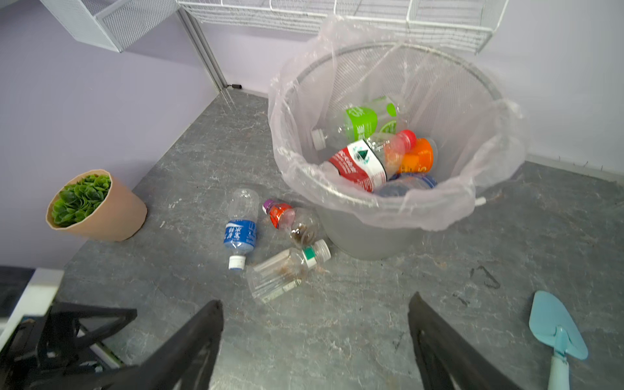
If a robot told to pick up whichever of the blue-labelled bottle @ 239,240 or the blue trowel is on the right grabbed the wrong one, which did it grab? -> The blue-labelled bottle.
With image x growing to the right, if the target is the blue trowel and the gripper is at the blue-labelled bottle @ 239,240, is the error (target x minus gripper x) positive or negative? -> Positive.
